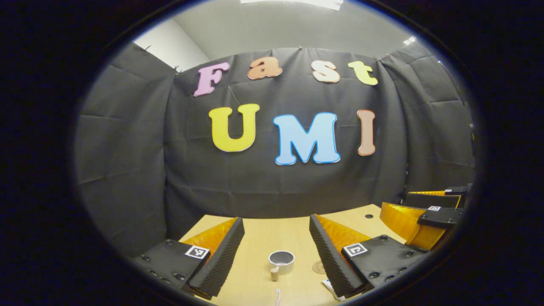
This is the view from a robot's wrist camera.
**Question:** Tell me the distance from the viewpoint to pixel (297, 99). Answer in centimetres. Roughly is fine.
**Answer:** 73 cm, roughly.

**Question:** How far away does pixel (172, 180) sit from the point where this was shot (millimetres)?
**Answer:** Roughly 811 mm.

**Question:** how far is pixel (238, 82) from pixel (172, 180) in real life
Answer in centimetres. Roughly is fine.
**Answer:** ~93 cm

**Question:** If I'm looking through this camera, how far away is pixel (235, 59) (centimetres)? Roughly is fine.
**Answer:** 72 cm or so.

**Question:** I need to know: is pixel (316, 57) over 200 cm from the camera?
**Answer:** nope

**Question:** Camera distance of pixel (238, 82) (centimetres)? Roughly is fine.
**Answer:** Close to 74 cm.

